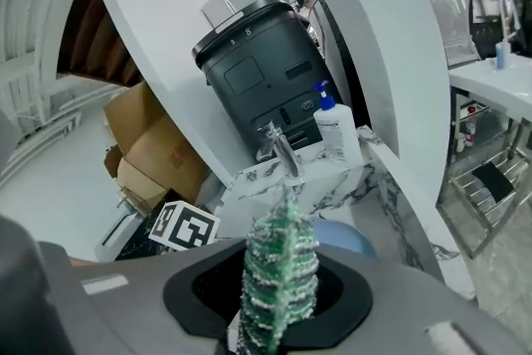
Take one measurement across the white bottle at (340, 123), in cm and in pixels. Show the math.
Real size ≈ 7.1 cm
Edge pixels: (320, 132), (352, 119)
Apparent size = √((352 − 320)² + (132 − 119)²) = 35 px
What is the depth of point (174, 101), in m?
0.64
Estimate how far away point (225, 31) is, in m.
0.46
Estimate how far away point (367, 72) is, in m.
0.38
